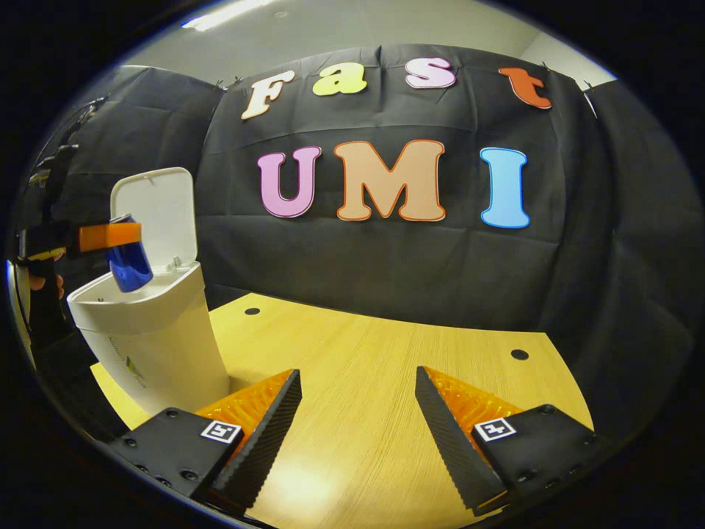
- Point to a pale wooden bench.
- <389, 382>
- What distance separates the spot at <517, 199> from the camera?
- 56.9 centimetres
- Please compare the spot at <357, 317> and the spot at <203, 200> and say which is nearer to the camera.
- the spot at <357, 317>
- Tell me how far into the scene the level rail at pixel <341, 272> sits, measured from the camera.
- I'd need a view that shows the level rail, and this one doesn't.
